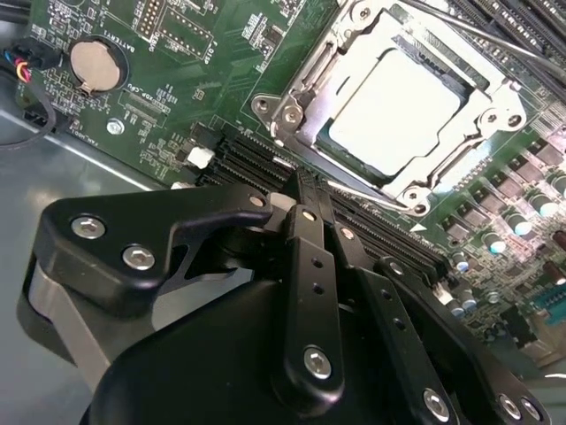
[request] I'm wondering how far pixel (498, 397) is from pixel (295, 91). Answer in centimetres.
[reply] 12.0 cm
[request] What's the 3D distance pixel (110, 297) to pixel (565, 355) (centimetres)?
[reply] 23.7 cm
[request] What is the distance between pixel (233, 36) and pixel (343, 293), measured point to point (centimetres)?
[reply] 10.6 cm
